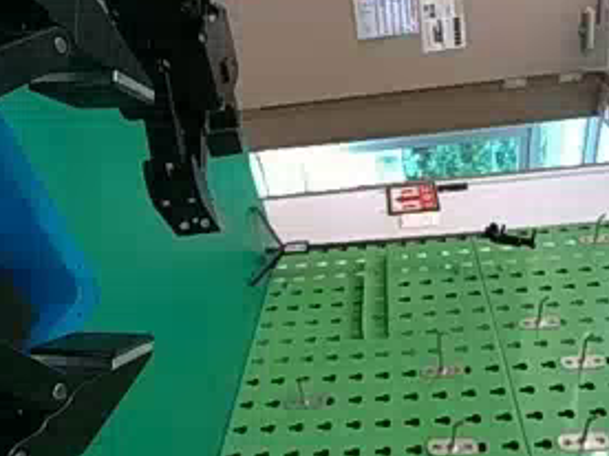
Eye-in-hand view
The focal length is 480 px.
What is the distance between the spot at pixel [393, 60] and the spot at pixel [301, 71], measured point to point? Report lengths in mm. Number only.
469
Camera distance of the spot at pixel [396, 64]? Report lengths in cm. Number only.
234.1
